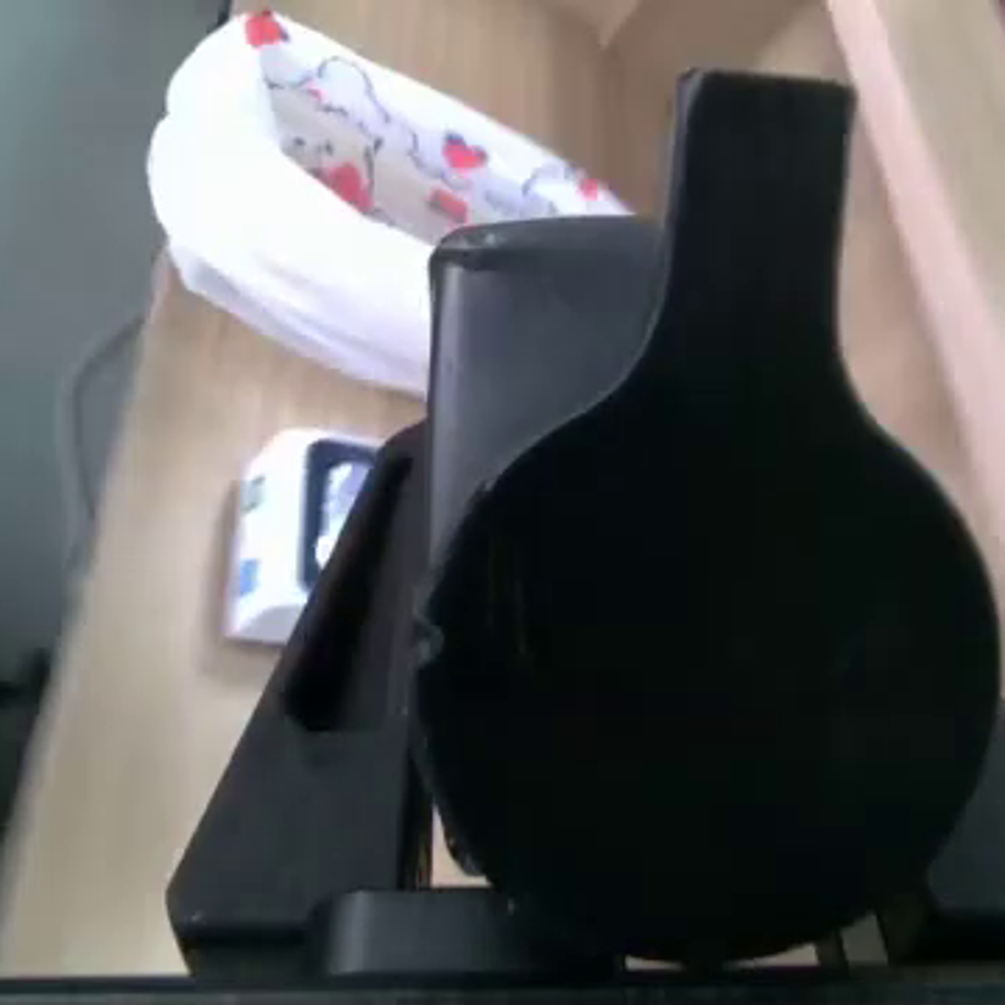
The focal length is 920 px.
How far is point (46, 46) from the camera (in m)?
1.443
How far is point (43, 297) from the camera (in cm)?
124.6
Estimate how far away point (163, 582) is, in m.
0.427
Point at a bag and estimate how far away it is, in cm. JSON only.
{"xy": [294, 194], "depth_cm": 45.8}
